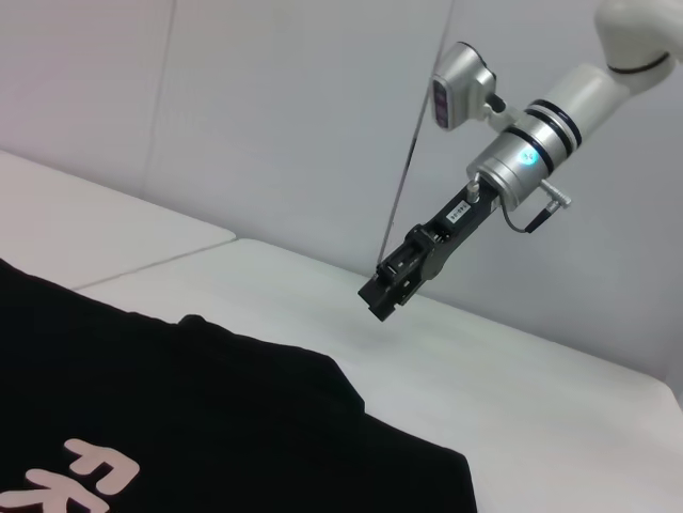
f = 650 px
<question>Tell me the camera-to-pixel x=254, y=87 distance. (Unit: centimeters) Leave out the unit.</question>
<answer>83.0</answer>
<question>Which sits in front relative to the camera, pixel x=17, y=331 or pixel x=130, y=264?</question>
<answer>pixel x=17, y=331</answer>
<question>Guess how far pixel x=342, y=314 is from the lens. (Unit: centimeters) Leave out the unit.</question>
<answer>68.7</answer>
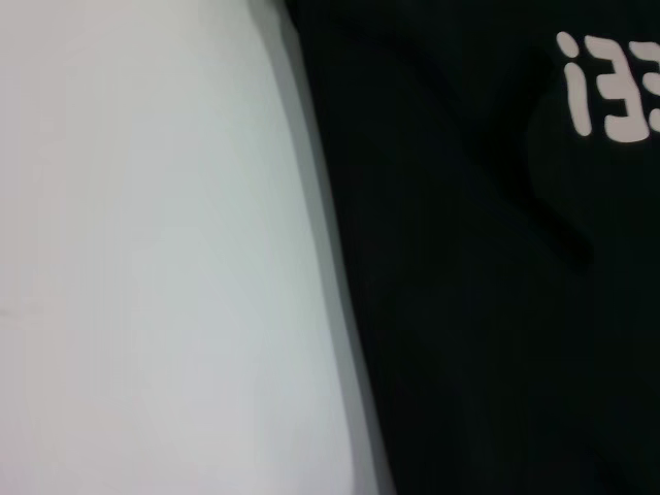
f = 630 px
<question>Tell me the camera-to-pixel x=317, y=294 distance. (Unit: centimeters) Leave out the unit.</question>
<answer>19.8</answer>
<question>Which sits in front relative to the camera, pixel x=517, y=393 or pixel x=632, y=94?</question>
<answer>pixel x=517, y=393</answer>
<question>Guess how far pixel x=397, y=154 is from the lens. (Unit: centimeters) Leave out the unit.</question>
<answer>22.6</answer>
